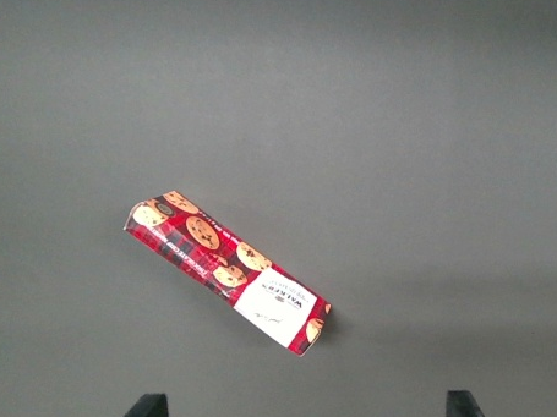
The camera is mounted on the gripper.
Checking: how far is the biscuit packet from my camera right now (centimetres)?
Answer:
48.4
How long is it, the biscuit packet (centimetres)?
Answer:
23.4
